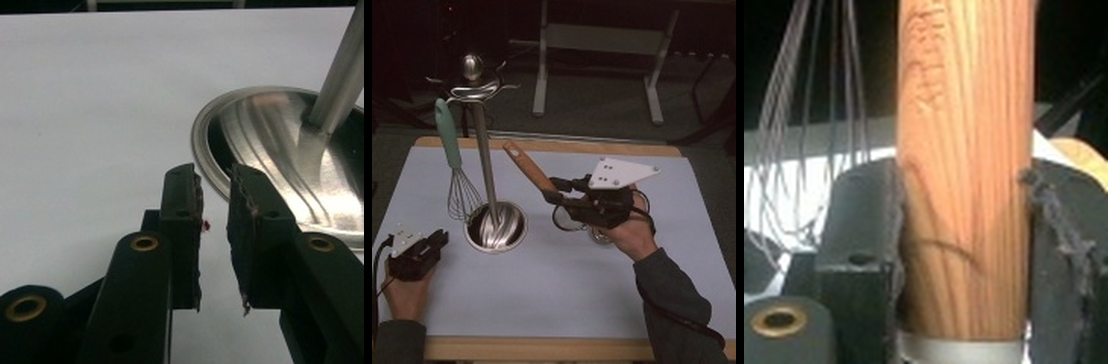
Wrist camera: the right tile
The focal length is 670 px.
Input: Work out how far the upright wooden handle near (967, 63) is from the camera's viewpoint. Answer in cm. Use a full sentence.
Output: The camera sees the upright wooden handle near (967, 63) at a depth of 10.2 centimetres.
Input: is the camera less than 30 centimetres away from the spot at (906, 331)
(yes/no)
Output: Yes.
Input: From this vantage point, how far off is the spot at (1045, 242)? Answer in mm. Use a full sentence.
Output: Along the camera's viewing axis, the spot at (1045, 242) is 93 millimetres out.
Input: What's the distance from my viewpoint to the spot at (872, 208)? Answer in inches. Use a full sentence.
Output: Along the camera's viewing axis, the spot at (872, 208) is 3.5 inches out.
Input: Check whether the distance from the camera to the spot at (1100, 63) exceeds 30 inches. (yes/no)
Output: Yes.
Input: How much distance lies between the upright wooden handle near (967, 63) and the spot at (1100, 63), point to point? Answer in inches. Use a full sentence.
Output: The distance separating the upright wooden handle near (967, 63) and the spot at (1100, 63) is roughly 60.6 inches.
